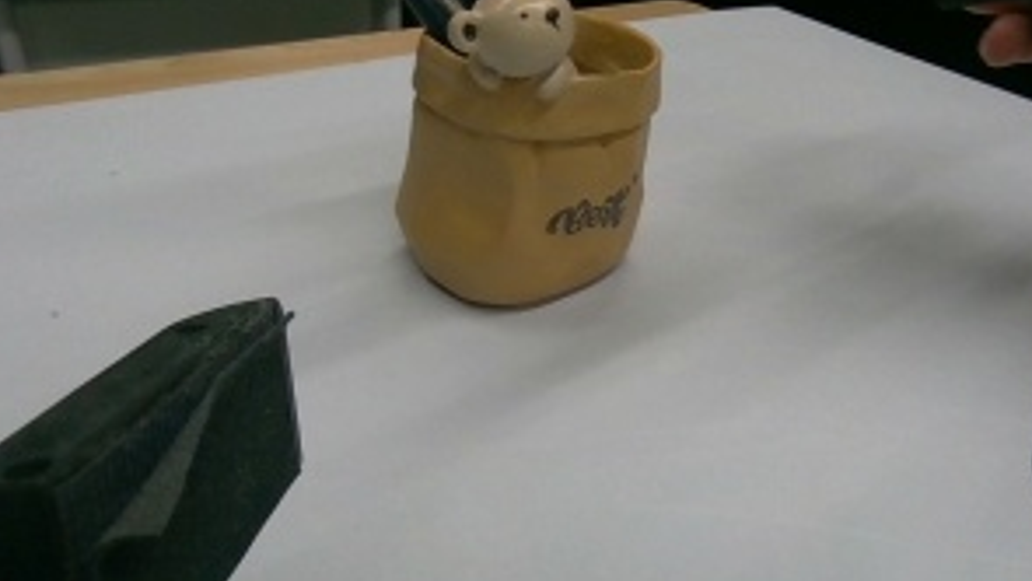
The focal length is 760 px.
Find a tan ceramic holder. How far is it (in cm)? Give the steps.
Position in the image: (522, 176)
Endpoints: (412, 140), (640, 172)
Apparent span = √((640 − 412)² + (172 − 140)²) = 230 px
Actual span ≈ 7.4 cm
Distance = focal length × actual span / apparent span = 760 × 7.4 / 230 = 24.5 cm
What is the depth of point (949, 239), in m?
0.336
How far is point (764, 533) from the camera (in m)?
0.189
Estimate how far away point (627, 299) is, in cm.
26.6
